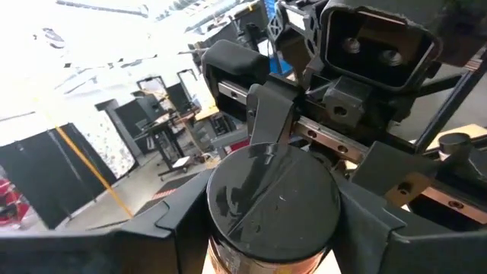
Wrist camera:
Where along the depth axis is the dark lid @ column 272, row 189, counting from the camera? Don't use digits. Three inches.
